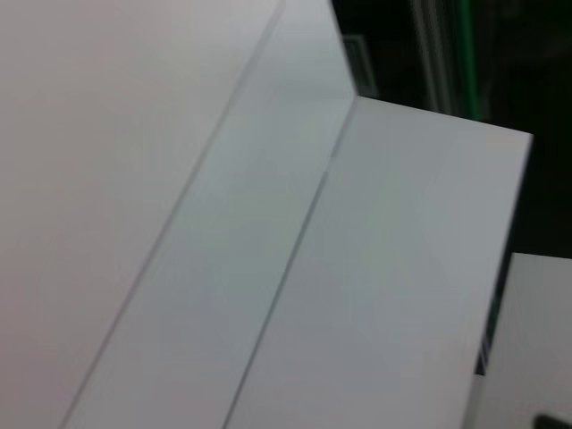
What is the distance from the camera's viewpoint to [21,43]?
50.1cm

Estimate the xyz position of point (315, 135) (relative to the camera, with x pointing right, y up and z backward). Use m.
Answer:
(0.066, 0.150, -0.996)

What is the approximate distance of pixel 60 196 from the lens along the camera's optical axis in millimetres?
566

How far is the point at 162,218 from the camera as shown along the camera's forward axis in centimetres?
69.7

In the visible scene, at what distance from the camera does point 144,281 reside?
69.1 cm

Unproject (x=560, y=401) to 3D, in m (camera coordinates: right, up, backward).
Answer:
(0.712, -0.469, -1.392)

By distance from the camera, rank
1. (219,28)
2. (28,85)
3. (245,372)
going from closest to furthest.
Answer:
(28,85), (219,28), (245,372)

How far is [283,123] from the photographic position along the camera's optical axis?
896 mm

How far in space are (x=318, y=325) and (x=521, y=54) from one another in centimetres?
208.2

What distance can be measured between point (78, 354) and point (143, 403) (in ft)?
0.48

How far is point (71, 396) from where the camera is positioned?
2.054 feet

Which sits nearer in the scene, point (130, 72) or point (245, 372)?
point (130, 72)

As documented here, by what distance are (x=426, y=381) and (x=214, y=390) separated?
1.139 ft

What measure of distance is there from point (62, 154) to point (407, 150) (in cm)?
71.1

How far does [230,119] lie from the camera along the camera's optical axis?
0.77 meters

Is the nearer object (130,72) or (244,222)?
(130,72)

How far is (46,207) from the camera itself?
0.56 metres

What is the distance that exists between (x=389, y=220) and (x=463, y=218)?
0.13 metres

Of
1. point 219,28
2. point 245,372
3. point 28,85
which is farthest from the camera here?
point 245,372

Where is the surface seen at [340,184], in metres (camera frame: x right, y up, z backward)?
(0.118, 0.064, -1.067)

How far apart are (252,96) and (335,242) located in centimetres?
34.2

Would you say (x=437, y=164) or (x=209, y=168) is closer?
(x=209, y=168)

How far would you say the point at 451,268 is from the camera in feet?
3.20
